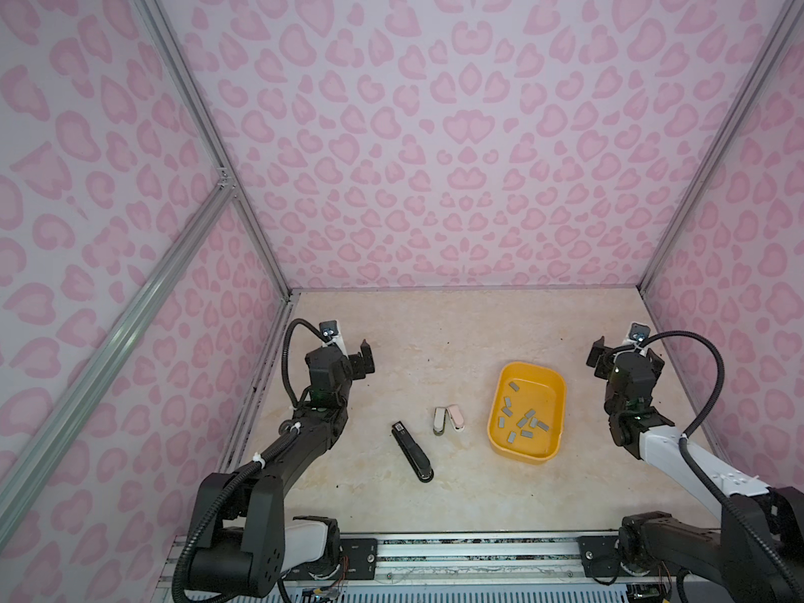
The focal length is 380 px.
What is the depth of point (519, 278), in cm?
124.8
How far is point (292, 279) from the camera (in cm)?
124.4
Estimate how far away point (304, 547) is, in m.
0.577
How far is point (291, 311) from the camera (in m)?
1.204
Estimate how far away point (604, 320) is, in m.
1.164
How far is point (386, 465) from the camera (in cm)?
87.3
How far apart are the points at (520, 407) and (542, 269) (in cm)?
48.5
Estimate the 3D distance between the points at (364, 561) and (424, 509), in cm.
15.1
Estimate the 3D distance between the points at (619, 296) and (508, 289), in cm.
35.8
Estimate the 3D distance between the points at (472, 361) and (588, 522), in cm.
46.7
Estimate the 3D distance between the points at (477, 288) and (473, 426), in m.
0.492
